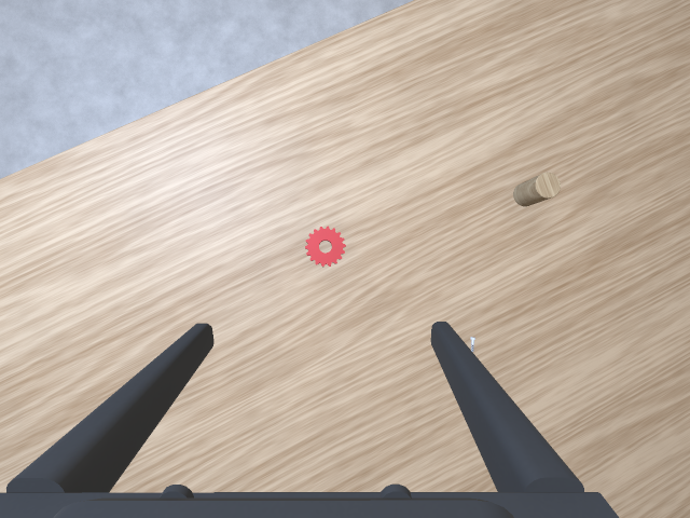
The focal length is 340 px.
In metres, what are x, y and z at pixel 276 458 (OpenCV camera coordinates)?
(-0.074, 0.214, 0.362)

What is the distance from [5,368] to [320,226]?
359mm

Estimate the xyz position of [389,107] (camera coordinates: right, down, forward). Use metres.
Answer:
(0.052, -0.177, 0.393)

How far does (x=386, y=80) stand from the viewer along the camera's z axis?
0.394 m

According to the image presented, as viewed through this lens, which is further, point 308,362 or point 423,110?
point 423,110

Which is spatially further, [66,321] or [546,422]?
[546,422]

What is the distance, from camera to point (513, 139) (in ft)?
1.315

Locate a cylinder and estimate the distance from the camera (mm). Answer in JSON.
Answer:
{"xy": [537, 189], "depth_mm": 354}

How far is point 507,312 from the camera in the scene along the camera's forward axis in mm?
389

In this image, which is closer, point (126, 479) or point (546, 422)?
point (126, 479)

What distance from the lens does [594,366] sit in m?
0.392

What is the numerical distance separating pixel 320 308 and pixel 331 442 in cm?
14.7

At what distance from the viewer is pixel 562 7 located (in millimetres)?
415

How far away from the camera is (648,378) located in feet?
1.298

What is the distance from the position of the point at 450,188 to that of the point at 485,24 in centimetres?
20.7

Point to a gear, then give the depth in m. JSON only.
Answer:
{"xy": [318, 240], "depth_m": 0.371}

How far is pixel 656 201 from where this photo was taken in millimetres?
409

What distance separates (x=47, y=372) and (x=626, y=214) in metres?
0.675

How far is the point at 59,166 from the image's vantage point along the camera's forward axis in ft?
1.195
